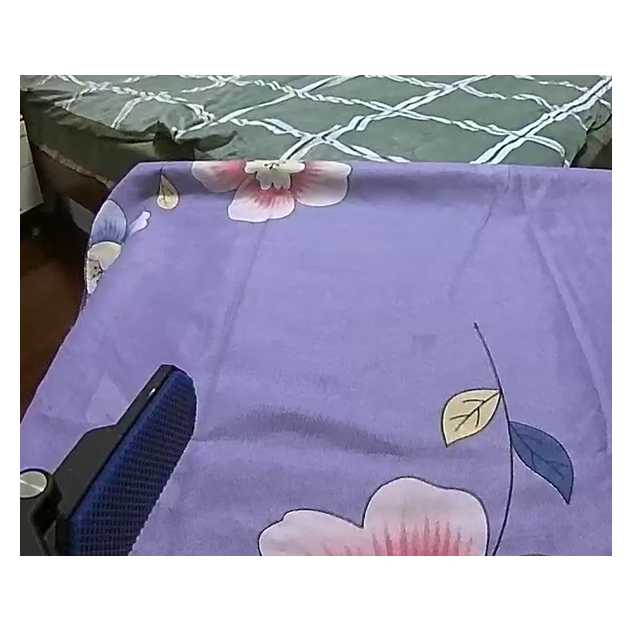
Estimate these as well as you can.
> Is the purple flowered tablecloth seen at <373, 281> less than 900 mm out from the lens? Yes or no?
Yes
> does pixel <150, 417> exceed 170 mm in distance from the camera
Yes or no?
No
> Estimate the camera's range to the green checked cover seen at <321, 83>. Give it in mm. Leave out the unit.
1443
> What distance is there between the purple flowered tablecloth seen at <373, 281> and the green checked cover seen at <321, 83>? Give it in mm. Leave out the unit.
1216
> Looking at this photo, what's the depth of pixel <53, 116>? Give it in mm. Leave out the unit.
1519
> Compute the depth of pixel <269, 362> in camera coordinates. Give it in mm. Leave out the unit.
350
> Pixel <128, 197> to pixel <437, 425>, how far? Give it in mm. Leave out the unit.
404
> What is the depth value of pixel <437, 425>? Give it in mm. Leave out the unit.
300
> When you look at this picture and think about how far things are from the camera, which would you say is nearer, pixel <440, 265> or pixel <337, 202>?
pixel <440, 265>
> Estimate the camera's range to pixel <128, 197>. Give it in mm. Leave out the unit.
535
